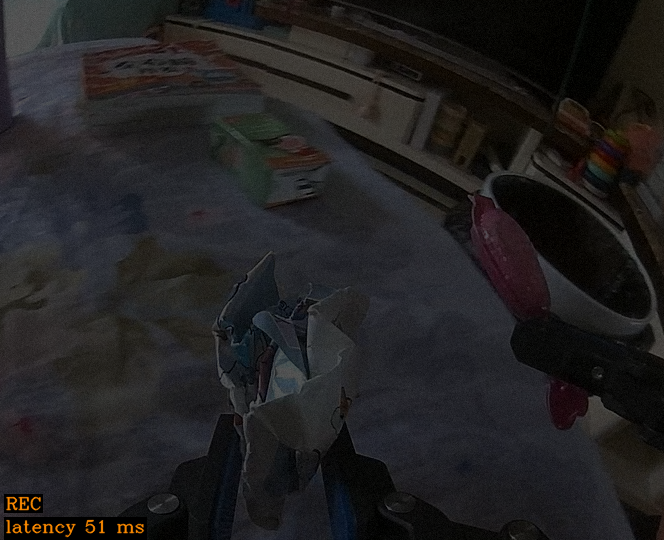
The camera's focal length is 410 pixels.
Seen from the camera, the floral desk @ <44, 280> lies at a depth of 0.18 metres.
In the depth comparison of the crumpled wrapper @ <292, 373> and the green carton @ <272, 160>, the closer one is the crumpled wrapper.
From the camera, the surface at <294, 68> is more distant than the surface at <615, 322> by 1.08 metres.
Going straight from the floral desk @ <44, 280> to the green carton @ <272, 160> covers 0.16 metres.
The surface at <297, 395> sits 0.09 metres from the camera.
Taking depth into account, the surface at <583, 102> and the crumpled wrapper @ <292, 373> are 1.54 metres apart.
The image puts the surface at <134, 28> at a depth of 1.32 metres.
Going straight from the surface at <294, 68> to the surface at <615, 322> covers 1.34 metres.
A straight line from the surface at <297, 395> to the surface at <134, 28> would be 1.75 metres long.
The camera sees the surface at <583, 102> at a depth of 1.17 metres.
